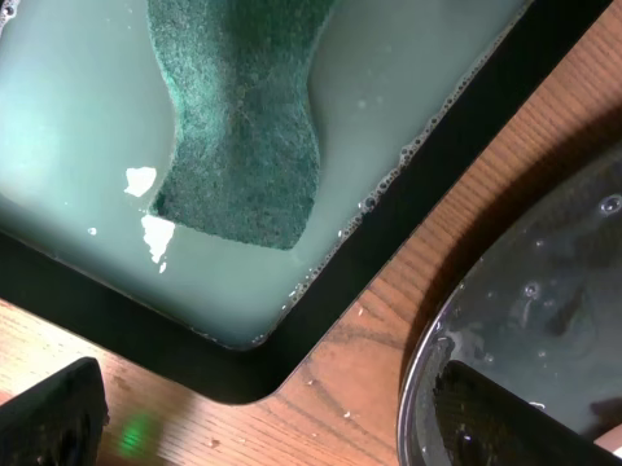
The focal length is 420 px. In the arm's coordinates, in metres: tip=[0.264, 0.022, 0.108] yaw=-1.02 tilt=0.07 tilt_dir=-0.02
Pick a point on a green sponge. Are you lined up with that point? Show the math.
Green sponge: pixel (240, 130)
Where the gripper would land: (259, 228)
Error right in the picture ≈ -0.007 m
Error up in the picture ≈ 0.042 m
Picture right, in the arm's axes = (cos(yaw), sin(yaw)) = (cos(-1.02), sin(-1.02)) = (0.523, -0.852)
Picture up, in the arm's axes = (-sin(yaw), cos(yaw)) = (0.852, 0.523)
Move = error right × picture right + error up × picture up = -0.007 × (0.523, -0.852) + 0.042 × (0.852, 0.523) = (0.032, 0.028) m
Target = tip + move = (0.264, 0.022) + (0.032, 0.028) = (0.296, 0.050) m
Length of the move = √(0.032² + 0.028²) = 0.043 m
Lined up (within 0.02 m)? 0.043 ≥ 0.02, so no
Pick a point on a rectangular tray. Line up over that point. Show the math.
Rectangular tray: pixel (112, 339)
Where the gripper would land: (259, 228)
Error right in the picture ≈ -0.072 m
Error up in the picture ≈ -0.060 m
Picture right, in the arm's axes = (cos(yaw), sin(yaw)) = (cos(-1.02), sin(-1.02)) = (0.523, -0.852)
Picture up, in the arm's axes = (-sin(yaw), cos(yaw)) = (0.852, 0.523)
Move = error right × picture right + error up × picture up = -0.072 × (0.523, -0.852) + (-0.060) × (0.852, 0.523) = (-0.089, 0.030) m
Target = tip + move = (0.264, 0.022) + (-0.089, 0.030) = (0.175, 0.052) m
Length of the move = √((-0.089)² + 0.030²) = 0.094 m
Lined up before moving (within 0.02 m)? 0.094 ≥ 0.02, so no
